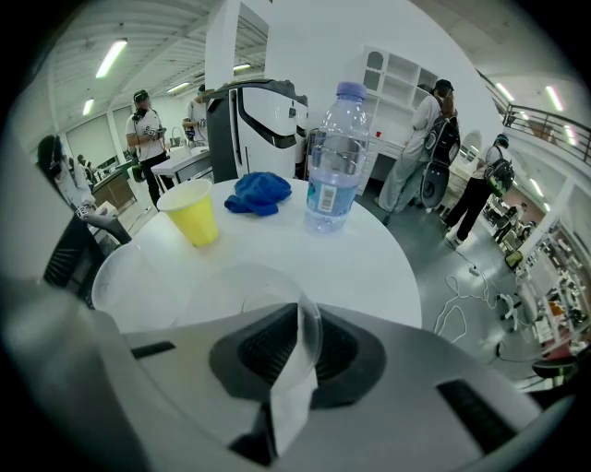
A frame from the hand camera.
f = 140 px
Looking at this photo, is the blue cloth at pixel (259, 194) or the yellow cup at pixel (191, 213) farther from where the picture was taken?
the blue cloth
quick q: the point at (356, 230) farther from cam than the point at (362, 263)?
yes
Depth estimate for the round white table at pixel (369, 267), please.
6.8 inches
What's the range from the camera to the point at (411, 146)?
39.4 inches
Work out how far the point at (356, 230) is from the yellow cup at pixel (191, 213).
9.2 inches
Estimate depth: the point at (229, 165).
38.1 inches
When you look at this picture and think about how far things are from the camera, which would you say is nearer, the point at (223, 268) or the point at (410, 218)?
the point at (223, 268)
